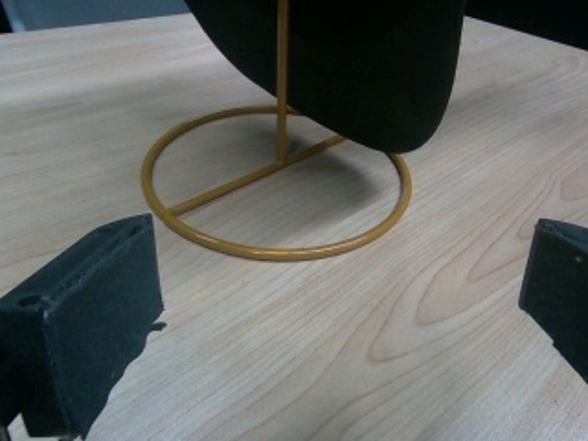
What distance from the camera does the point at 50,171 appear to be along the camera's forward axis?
0.760 feet

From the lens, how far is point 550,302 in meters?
0.083

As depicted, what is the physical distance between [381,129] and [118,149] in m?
0.165

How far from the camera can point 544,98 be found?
0.367 meters

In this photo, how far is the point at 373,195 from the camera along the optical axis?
0.232 meters

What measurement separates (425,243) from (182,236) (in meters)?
0.122

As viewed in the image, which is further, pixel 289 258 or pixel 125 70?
pixel 125 70

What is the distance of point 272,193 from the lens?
22.8cm

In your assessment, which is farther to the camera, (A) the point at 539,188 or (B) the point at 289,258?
(A) the point at 539,188

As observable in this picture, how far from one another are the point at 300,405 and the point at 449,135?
0.235 m

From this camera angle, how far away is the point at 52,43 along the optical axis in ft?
1.305

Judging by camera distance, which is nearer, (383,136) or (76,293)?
(76,293)

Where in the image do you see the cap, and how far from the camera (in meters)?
(346, 63), 0.183 meters

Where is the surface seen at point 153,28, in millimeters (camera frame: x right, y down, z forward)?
(-159, -218, 454)

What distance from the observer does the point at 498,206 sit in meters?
0.230

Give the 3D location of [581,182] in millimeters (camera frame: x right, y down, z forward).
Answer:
(189, -25, 256)

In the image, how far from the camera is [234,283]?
6.92 inches

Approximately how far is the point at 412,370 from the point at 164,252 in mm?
120
